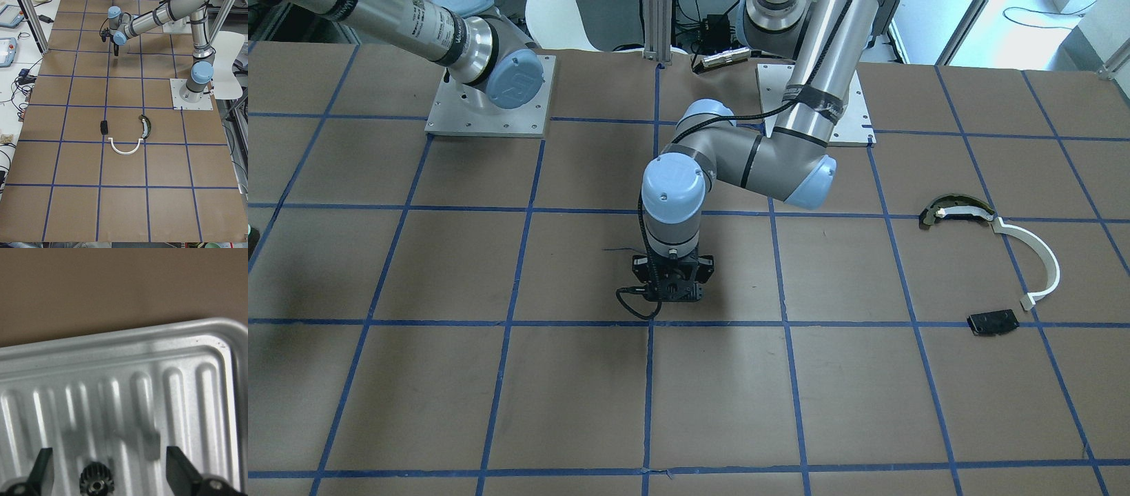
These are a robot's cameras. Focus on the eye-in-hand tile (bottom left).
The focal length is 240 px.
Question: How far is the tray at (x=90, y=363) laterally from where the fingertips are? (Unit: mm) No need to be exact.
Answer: The left/right displacement of the tray at (x=90, y=363) relative to the tool tip is 12 millimetres left.

